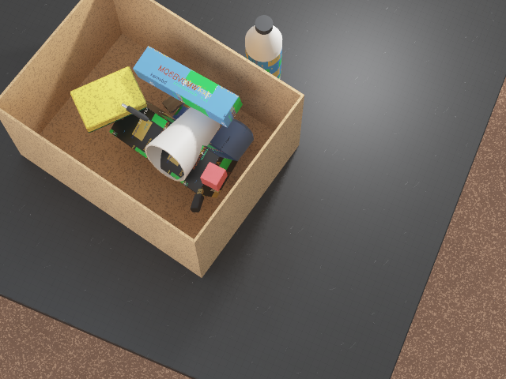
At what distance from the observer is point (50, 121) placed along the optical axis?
1882 mm

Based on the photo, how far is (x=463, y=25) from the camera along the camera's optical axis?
6.386 feet

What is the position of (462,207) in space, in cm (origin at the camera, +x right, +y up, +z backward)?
(54.9, -4.7, -272.4)

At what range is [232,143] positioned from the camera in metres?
1.805

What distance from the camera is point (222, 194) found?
6.024ft

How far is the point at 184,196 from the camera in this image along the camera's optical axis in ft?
6.022

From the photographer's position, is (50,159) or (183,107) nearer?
(50,159)

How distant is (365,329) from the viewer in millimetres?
1760

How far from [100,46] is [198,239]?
1.592ft

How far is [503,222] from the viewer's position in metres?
2.711

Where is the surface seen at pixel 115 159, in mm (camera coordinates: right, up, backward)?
(-247, 54, -1859)

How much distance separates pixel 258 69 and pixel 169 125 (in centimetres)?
17.8

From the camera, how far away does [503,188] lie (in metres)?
2.741

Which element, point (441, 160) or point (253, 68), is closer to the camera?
point (253, 68)

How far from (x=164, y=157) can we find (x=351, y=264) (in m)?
0.372

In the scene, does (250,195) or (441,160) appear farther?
(441,160)

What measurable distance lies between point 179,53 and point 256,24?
18.3 cm

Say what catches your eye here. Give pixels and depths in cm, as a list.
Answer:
- plug (135, 112): 172.0 cm
